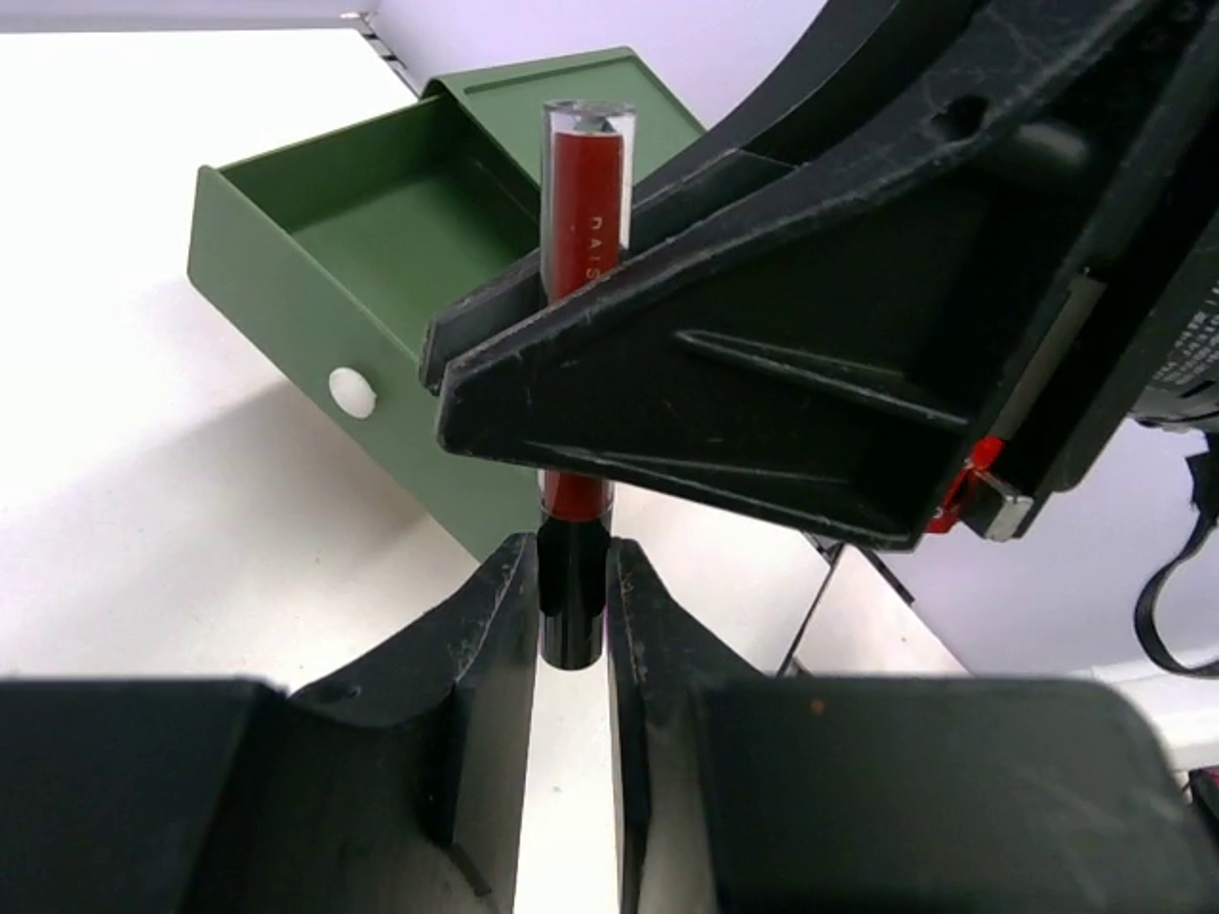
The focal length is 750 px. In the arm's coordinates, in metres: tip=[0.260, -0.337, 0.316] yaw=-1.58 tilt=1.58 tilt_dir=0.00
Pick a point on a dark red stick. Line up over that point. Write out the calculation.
Dark red stick: pixel (576, 229)
Where the gripper would land: (574, 553)
Error right in the image: about -0.035 m
Error up in the image: about 0.012 m
Image right, in the arm's axes = (cos(yaw), sin(yaw)) = (cos(-1.58), sin(-1.58)) = (-0.009, -1.000)
Image up, in the arm's axes = (-sin(yaw), cos(yaw)) = (1.000, -0.009)
Move = error right * image right + error up * image up = -0.035 * (-0.009, -1.000) + 0.012 * (1.000, -0.009) = (0.012, 0.035) m
Goal = tip + move = (0.260, -0.337) + (0.012, 0.035) = (0.272, -0.302) m
Distance to move = sqrt(0.012^2 + 0.035^2) = 0.037 m
Lined up before moving (within 0.02 m)? 0.037 >= 0.02, so no
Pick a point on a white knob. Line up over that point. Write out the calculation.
White knob: pixel (353, 395)
Where the gripper would land: (574, 553)
Error right in the image: about -0.032 m
Error up in the image: about 0.128 m
Image right, in the arm's axes = (cos(yaw), sin(yaw)) = (cos(-1.58), sin(-1.58)) = (-0.009, -1.000)
Image up, in the arm's axes = (-sin(yaw), cos(yaw)) = (1.000, -0.009)
Move = error right * image right + error up * image up = -0.032 * (-0.009, -1.000) + 0.128 * (1.000, -0.009) = (0.128, 0.031) m
Goal = tip + move = (0.260, -0.337) + (0.128, 0.031) = (0.388, -0.306) m
Distance to move = sqrt(0.128^2 + 0.031^2) = 0.132 m
Lined up before moving (within 0.02 m)? 0.132 >= 0.02, so no
